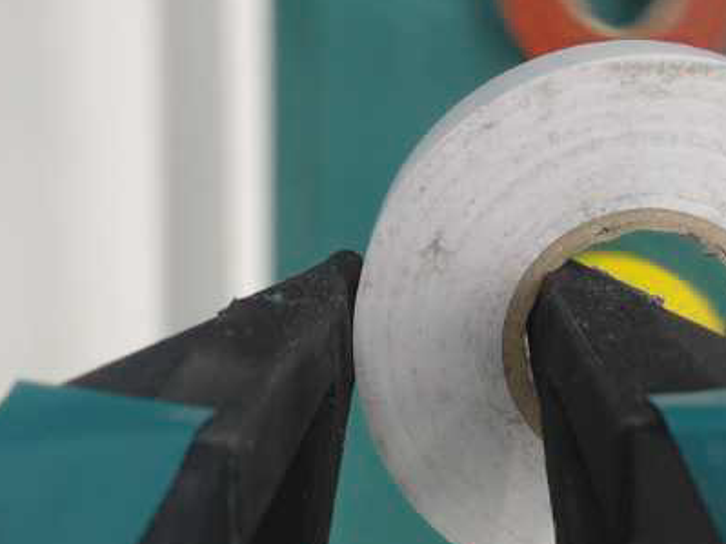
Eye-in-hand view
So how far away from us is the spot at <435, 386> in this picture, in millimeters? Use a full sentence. The spot at <435, 386> lies at roughly 150 mm from the camera.
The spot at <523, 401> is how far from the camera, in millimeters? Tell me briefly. The spot at <523, 401> sits 149 mm from the camera.
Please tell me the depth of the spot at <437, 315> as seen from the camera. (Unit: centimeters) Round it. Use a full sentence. Along the camera's viewing axis, the spot at <437, 315> is 15 cm out.
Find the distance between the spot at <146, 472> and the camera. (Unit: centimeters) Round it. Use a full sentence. Along the camera's viewing axis, the spot at <146, 472> is 9 cm out.
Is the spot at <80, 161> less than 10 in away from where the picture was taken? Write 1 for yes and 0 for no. 0
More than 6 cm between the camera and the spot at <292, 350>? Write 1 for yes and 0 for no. 1
